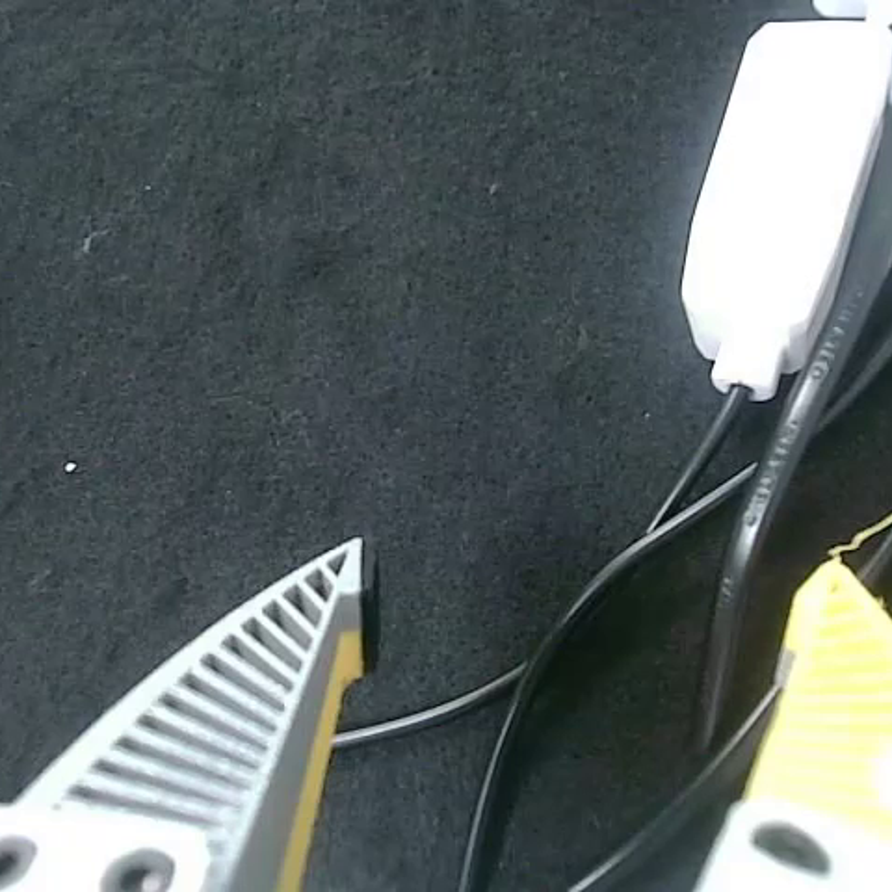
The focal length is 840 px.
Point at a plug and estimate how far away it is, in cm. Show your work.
Location: (794, 149)
Edges: (705, 180), (853, 223)
Apparent size = √((853 - 705)² + (223 - 180)²) = 154 px
Physical size ≈ 2.2 cm
Distance from the camera = focal length × physical size / apparent size = 840 × 2.2 / 154 = 12.0 cm
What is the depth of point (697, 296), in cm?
13.0
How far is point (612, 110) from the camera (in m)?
0.166
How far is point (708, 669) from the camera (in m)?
0.139
